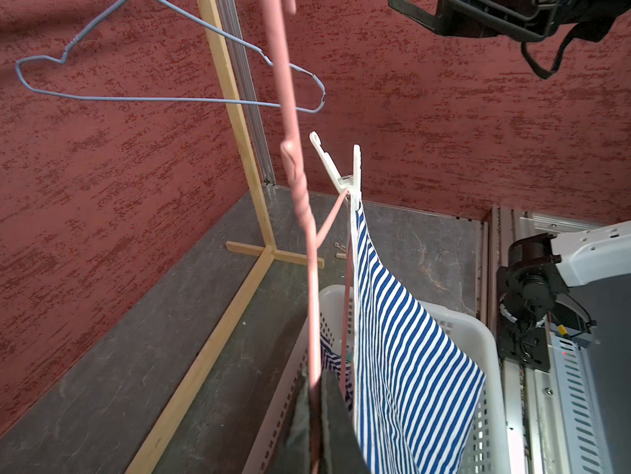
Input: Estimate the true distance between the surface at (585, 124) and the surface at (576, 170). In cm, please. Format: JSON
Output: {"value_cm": 9.7}
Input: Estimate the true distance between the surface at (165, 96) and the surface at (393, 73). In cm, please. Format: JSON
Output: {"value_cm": 53.0}
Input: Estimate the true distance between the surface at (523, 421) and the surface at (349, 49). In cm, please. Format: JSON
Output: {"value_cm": 75.6}
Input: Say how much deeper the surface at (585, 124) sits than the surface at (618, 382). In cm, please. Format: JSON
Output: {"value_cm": 13.0}
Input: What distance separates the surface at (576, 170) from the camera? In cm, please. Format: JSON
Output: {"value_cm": 58.9}
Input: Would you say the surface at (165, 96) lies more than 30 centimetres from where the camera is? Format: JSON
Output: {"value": true}
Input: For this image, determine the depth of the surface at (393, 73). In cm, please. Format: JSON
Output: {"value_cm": 62.8}
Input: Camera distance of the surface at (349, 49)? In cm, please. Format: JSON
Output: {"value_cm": 63.8}
